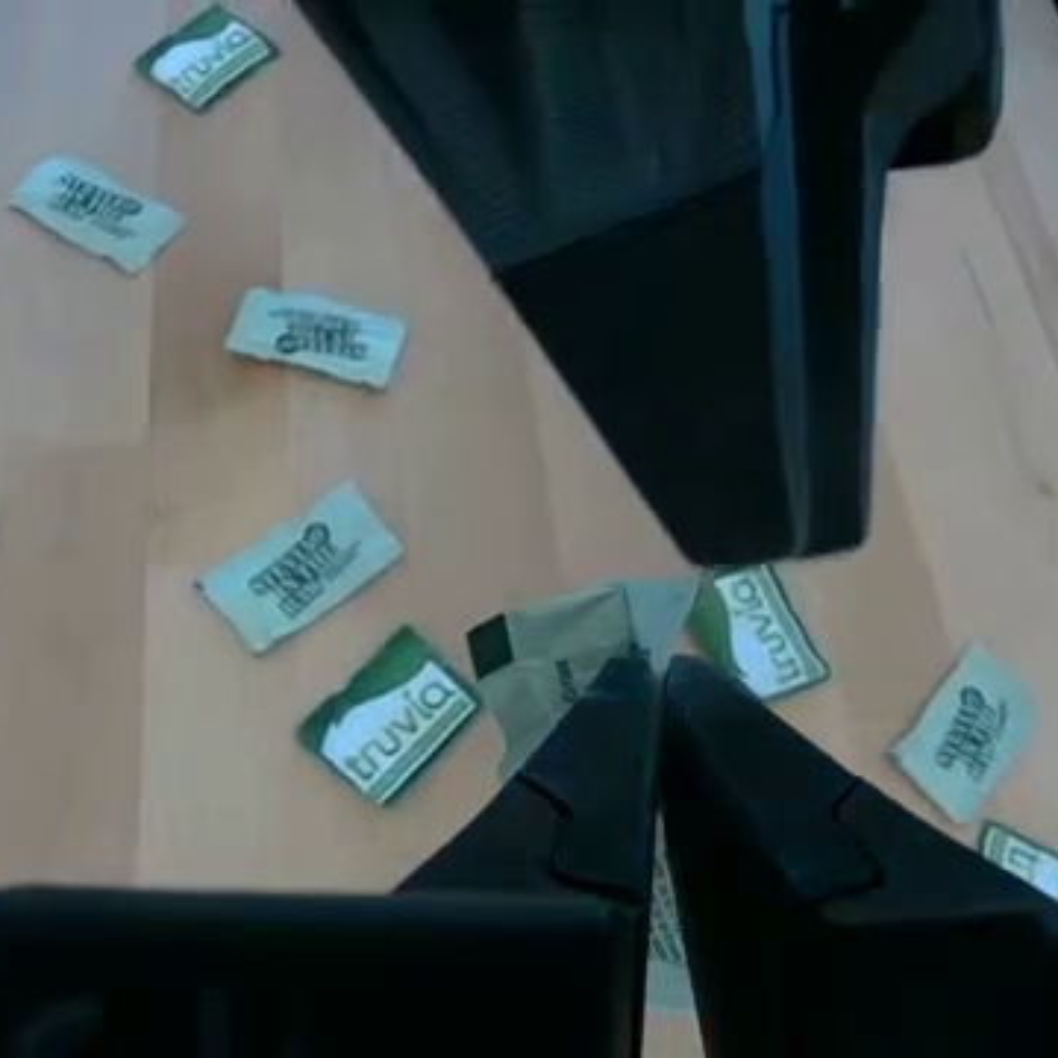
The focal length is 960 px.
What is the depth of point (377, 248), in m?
0.38
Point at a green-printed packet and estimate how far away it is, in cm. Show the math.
Location: (380, 730)
Endpoints: (335, 772), (445, 662)
Size in the image = sqrt((445 - 335)**2 + (772 - 662)**2) = 156 px
Actual size ~ 4.9 cm
Depth = focal length * actual size / size in the image = 960 * 4.9 / 156 = 30.2 cm
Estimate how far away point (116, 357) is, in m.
0.34
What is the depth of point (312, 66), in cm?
41.7
